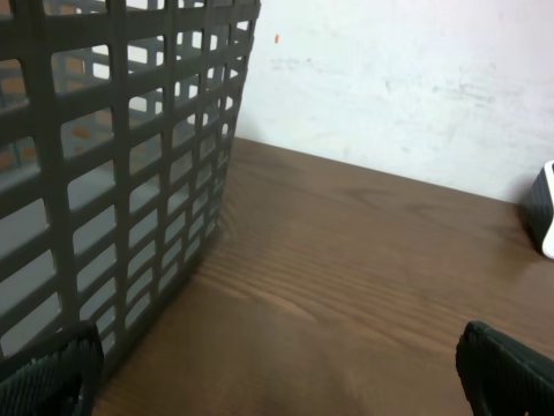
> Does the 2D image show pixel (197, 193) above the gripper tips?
yes
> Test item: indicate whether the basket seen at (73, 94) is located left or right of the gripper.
left
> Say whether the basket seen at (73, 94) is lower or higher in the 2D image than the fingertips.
higher
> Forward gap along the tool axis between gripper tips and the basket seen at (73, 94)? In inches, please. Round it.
around 2 in
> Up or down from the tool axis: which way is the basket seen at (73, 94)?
up
